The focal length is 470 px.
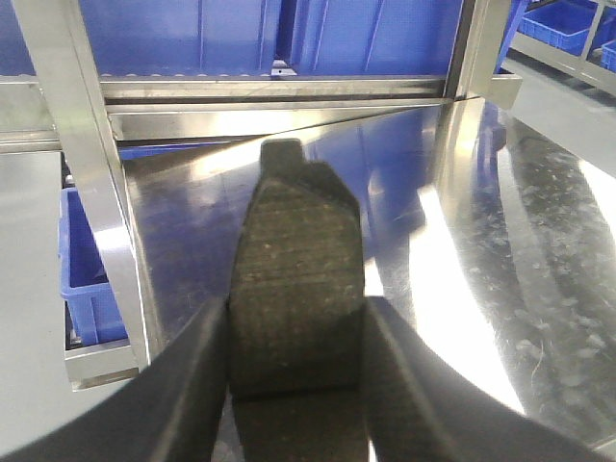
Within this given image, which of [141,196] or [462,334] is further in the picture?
[141,196]

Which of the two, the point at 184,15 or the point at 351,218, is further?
the point at 184,15

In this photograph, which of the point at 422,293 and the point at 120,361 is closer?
the point at 422,293

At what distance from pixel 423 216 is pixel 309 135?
0.240m

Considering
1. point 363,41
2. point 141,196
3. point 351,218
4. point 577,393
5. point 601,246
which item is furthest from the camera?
point 363,41

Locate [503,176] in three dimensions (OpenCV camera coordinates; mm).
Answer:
(272, -44, 622)

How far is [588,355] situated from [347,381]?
375 mm

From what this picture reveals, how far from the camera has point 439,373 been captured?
82mm

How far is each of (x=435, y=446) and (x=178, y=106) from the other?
0.646 metres

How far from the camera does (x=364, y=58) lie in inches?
31.29

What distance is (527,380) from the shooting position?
38.2cm

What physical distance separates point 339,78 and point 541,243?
40.0 cm

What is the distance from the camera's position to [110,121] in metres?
0.615

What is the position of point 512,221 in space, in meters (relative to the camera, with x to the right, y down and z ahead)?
(0.248, 0.013, 0.545)

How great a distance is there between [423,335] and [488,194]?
250 millimetres

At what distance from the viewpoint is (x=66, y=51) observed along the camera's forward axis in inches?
21.10

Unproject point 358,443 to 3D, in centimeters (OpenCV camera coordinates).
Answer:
(1.6, 5.8, 11.9)

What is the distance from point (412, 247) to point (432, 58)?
469mm

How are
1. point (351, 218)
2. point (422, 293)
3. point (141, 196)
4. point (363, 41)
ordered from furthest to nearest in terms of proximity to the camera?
point (363, 41)
point (141, 196)
point (422, 293)
point (351, 218)

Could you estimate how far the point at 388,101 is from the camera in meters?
0.784

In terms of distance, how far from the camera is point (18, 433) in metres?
1.105

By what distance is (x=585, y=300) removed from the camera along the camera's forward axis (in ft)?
1.472

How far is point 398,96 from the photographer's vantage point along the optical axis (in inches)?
31.71
